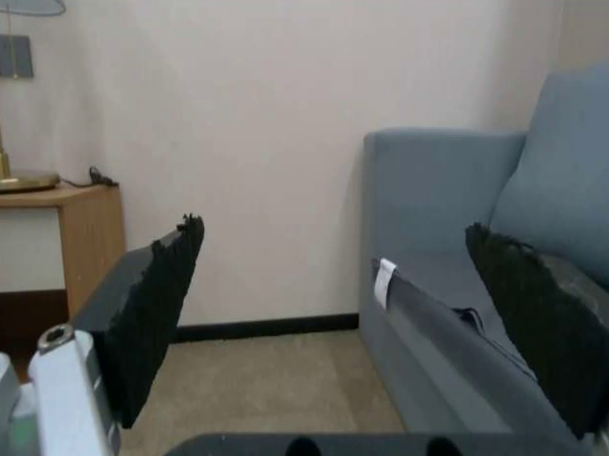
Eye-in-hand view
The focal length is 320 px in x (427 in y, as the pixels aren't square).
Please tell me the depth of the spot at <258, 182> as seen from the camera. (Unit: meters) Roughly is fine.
1.09 m.
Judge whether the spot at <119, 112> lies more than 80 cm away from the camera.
Yes.
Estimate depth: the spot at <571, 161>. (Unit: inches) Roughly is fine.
31 in.
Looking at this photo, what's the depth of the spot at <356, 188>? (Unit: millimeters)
1146 mm.
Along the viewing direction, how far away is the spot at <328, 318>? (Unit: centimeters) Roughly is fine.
118 cm.
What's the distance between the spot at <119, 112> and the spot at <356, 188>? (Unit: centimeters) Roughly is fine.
82 cm.
